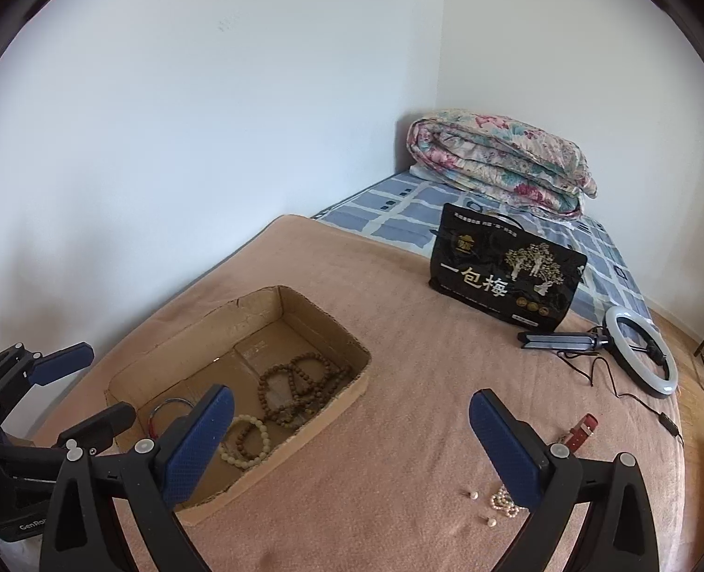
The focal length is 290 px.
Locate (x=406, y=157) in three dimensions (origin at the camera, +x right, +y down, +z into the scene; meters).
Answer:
(0.238, -0.560, 1.146)

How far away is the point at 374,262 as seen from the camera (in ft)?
1.69

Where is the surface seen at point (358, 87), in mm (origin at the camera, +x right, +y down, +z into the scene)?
(18, -553, 661)

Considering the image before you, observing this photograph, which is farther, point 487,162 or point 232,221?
point 487,162

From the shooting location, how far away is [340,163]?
0.74m

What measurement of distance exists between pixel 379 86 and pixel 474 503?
1001 millimetres

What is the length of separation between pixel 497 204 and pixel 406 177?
36.2 centimetres

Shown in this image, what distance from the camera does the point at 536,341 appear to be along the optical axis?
357 millimetres

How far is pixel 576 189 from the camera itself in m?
0.74

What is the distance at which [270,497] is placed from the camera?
0.21m

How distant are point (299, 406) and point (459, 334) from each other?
0.24 metres

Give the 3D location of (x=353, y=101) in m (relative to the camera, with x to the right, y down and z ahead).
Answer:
(0.005, -0.509, 0.671)

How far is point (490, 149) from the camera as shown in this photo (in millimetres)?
861

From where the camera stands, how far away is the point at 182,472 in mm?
60

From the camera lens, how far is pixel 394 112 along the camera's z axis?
89.3 centimetres

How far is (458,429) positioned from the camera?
10.68 inches

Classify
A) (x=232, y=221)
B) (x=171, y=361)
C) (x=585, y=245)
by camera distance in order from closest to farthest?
(x=171, y=361) → (x=232, y=221) → (x=585, y=245)

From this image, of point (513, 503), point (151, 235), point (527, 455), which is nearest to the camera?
point (527, 455)

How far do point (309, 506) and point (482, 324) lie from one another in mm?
347

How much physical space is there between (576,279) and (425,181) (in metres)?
0.80

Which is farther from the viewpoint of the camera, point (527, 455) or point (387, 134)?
point (387, 134)

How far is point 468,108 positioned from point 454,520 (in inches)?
61.61

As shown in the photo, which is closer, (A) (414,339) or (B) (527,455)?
(B) (527,455)
